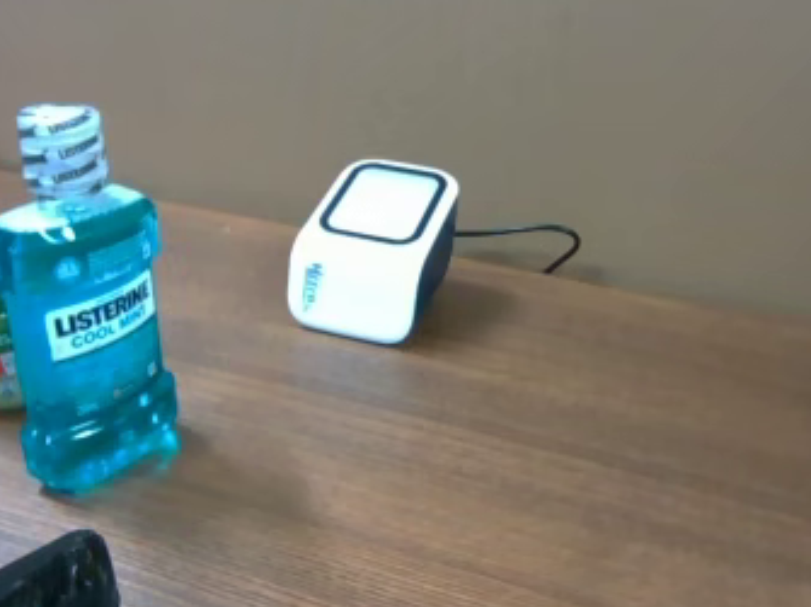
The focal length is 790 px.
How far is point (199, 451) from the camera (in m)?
0.403
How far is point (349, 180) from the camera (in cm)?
56.2
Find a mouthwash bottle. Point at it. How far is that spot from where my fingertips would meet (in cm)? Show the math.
Where the fingertips would meet: at (491, 570), depth ≈ 9.5 cm
Mouthwash bottle: at (73, 247), depth ≈ 32.5 cm
Forward = object depth - fingertip depth = 32.5 - 9.5 = 23.0 cm
Right of the fingertips ≈ -17.4 cm
Down from the fingertips ≈ -4.9 cm
Distance = √(forward² + right² + down²) = √(23.0² + (-17.4)² + (-4.9)²) = 29.3 cm
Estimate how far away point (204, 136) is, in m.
0.709
